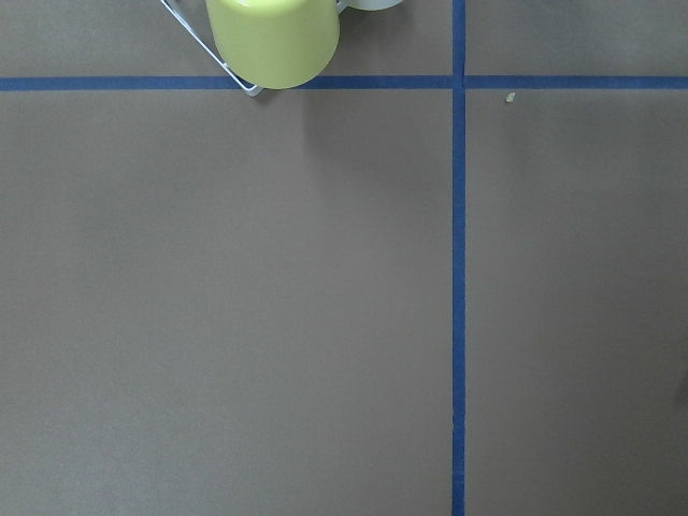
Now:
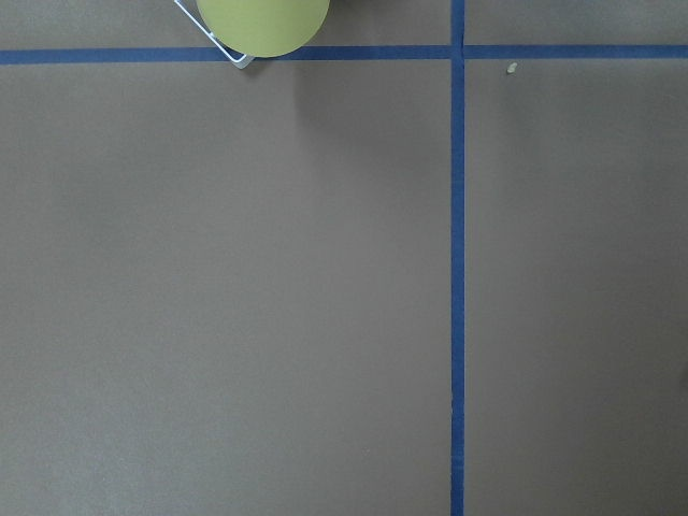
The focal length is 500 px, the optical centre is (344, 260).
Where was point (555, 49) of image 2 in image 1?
[551, 80]
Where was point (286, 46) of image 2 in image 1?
[296, 79]
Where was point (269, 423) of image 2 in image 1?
[275, 437]
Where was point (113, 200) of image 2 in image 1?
[128, 220]
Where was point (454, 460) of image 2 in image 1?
[455, 475]
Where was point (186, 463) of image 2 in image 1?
[193, 476]
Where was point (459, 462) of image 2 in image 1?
[460, 477]
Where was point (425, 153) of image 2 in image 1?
[427, 177]
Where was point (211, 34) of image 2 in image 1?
[224, 65]
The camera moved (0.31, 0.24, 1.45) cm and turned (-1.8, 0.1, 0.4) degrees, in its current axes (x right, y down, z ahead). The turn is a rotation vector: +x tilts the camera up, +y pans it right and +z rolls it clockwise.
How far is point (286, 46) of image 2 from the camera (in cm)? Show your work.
In image 1: (296, 79)
Lens distortion: small
With the camera's turn undone = (296, 79) rotated by (1.8, -0.1, -0.4) degrees = (293, 61)
Disparity in y = 61 - 46 = 15 px
Pixels from centre = 61 - 260 = -199 px
Depth = (focal length × move down - pixels from centre × move ahead) / disparity = (500 × 0.24 - (-199) × 1.45) / 15 = (120 - (-288.55)) / 15 = 408.55 / 15 = 27.2 cm
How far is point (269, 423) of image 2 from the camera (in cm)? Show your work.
In image 1: (275, 437)
Lens distortion: small
With the camera's turn undone = (275, 437) rotated by (1.8, -0.1, -0.4) degrees = (276, 420)
Disparity in x = 276 - 269 = 7 px, too small to triangulate
Depth ≈ 37.9 cm
